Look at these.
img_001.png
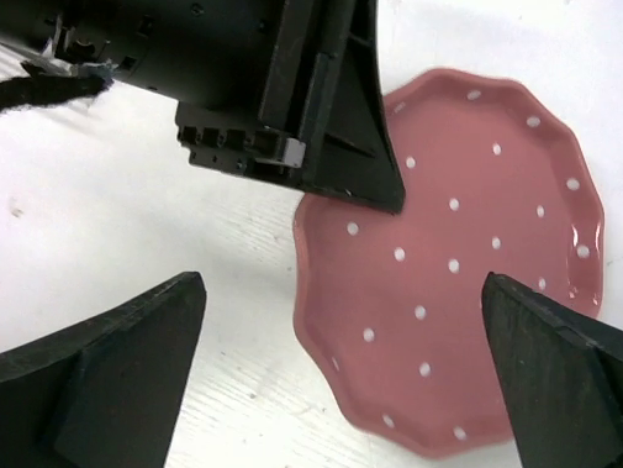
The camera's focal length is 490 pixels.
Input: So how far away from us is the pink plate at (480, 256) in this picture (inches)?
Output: 9.9 in
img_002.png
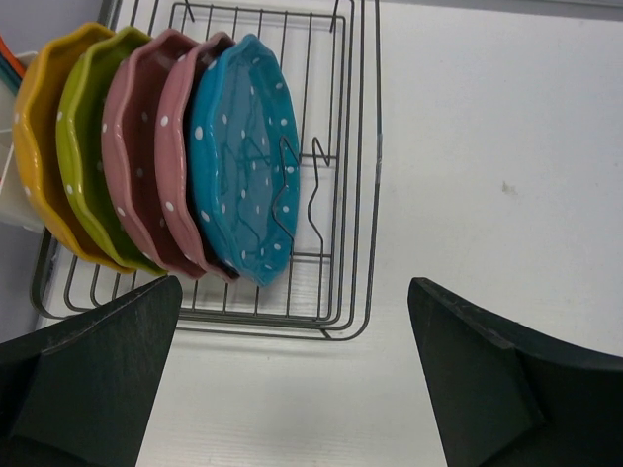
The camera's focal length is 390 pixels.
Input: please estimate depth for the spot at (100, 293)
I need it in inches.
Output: 15.1 in
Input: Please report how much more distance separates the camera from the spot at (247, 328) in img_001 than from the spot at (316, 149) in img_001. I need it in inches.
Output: 6.6 in
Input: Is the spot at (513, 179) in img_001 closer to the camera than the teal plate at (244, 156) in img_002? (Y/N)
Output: Y
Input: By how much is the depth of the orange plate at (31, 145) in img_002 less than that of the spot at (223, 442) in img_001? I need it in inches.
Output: 3.6 in
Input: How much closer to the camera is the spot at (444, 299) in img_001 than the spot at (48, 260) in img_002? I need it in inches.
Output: 5.6 in
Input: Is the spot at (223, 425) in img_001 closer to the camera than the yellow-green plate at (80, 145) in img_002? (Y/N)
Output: N
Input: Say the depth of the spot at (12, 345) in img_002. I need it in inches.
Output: 3.2 in
